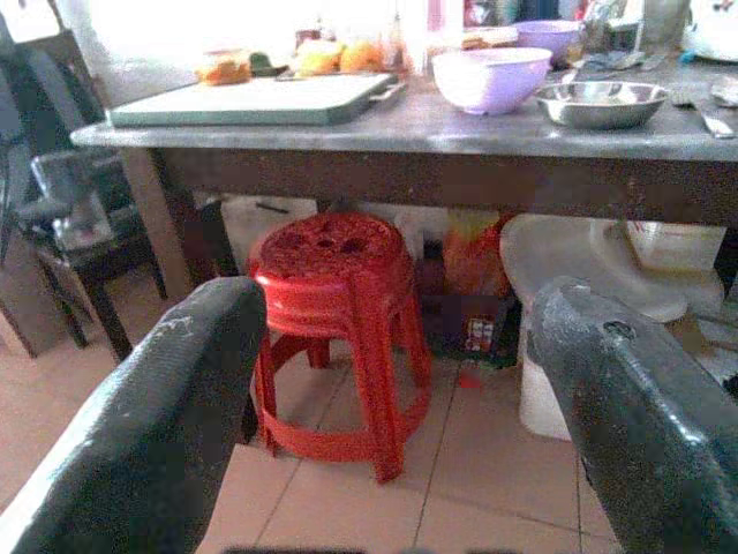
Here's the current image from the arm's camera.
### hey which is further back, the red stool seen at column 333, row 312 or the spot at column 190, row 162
the red stool seen at column 333, row 312

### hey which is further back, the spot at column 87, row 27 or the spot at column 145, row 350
the spot at column 87, row 27

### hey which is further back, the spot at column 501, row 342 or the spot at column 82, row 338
the spot at column 82, row 338

